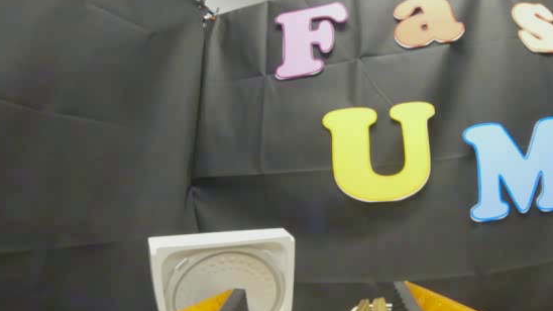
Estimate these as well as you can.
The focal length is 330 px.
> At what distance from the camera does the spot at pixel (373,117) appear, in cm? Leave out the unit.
96.3
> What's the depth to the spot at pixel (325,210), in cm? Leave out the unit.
96.6
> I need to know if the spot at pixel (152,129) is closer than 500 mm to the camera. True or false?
False.
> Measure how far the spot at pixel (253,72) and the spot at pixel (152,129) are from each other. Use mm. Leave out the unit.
464
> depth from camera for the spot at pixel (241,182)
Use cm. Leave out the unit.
111.5
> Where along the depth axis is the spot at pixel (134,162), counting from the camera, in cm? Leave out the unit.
101.7
